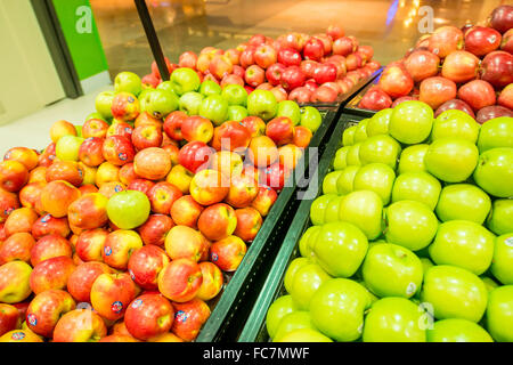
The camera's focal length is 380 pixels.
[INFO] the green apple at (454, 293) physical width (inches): 3
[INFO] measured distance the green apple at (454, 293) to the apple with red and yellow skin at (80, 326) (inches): 19
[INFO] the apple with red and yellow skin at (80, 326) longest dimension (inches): 3
